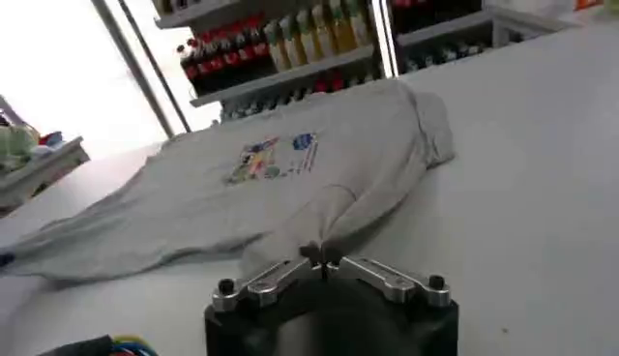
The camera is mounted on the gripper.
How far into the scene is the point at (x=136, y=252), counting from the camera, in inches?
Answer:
15.3
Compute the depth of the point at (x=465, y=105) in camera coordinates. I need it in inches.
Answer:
17.8
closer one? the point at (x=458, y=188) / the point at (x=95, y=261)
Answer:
point at (x=458, y=188)
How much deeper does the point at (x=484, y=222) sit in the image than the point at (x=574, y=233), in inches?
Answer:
1.4
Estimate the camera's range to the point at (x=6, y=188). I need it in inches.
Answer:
41.3
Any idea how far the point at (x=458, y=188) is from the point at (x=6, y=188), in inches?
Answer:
54.0
